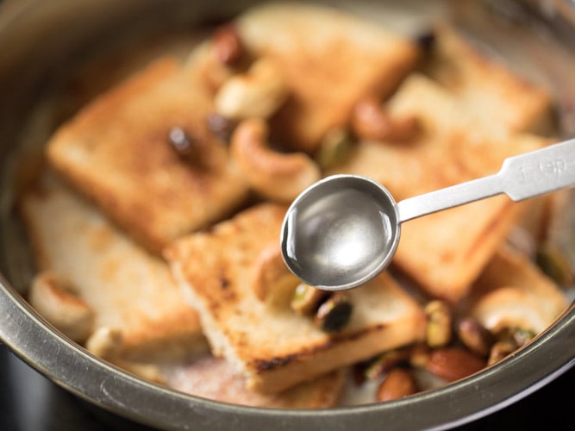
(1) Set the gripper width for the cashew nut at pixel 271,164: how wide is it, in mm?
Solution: 14 millimetres
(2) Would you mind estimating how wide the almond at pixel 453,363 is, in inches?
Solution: My estimate is 0.4 inches.
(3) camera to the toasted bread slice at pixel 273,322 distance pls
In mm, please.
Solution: 329 millimetres.
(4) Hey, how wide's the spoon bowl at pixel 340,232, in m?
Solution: 0.031 metres or so.
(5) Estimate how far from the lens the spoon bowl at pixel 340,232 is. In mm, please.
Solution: The camera is 312 millimetres from the spoon bowl at pixel 340,232.
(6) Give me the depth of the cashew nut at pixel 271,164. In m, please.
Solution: It's roughly 0.354 metres from the lens.
